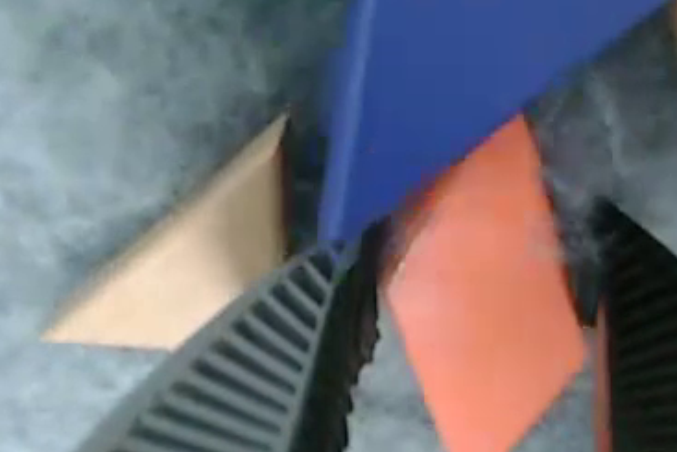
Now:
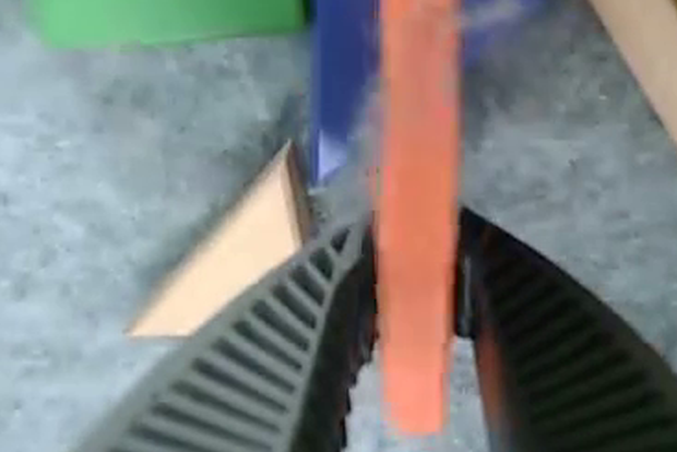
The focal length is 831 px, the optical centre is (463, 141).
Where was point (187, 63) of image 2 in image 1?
[167, 9]
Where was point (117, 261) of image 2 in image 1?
[41, 240]
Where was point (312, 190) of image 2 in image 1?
[304, 183]
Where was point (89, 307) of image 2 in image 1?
out of view
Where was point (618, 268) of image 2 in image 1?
hidden
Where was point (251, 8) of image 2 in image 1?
out of view
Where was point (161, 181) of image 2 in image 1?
[111, 152]
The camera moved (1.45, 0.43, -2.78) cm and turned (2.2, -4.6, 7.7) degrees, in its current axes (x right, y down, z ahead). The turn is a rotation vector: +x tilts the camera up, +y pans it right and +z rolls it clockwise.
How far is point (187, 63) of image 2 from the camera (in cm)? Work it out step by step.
Match in image 1: (167, 9)
Lens distortion: small
Without the rotation = (167, 9) rotated by (-2.2, 4.6, -7.7) degrees = (229, 80)
Shift in x = 229 - 187 = 42 px
Pixels from centre = 229 - 463 = -234 px
Depth = (focal length * move right - pixels from centre * move ahead) / shift = (831 * 1.45 - (-234) * (-2.78)) / 42 = (1204.95 - 650.52) / 42 = 554.43 / 42 = 13.2 cm
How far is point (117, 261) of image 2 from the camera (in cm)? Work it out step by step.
Match in image 1: (41, 240)
Lens distortion: small
Without the rotation = (41, 240) rotated by (-2.2, 4.6, -7.7) degrees = (138, 318)
Shift in y = 318 - 261 = 57 px
Pixels from centre = 318 - 141 = 177 px
Depth = (focal length * move down - pixels from centre * move ahead) / shift = (831 * 0.43 - 177 * (-2.78)) / 57 = (357.33 - (-492.06)) / 57 = 849.39 / 57 = 14.9 cm
